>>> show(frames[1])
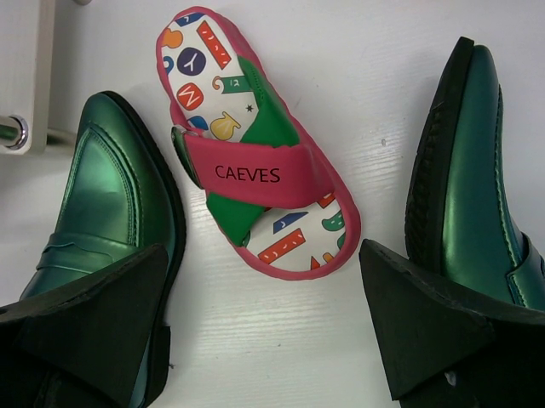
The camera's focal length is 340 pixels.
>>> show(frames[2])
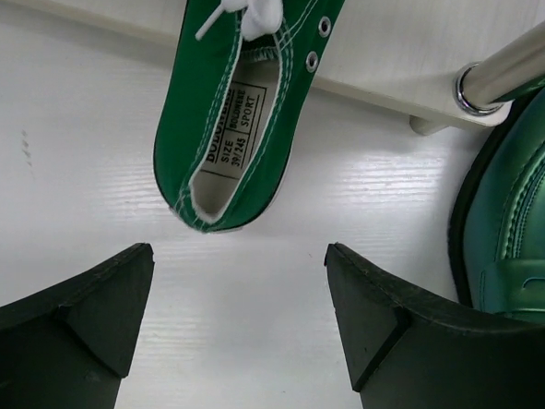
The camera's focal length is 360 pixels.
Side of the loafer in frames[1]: left.
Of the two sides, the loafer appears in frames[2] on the right.
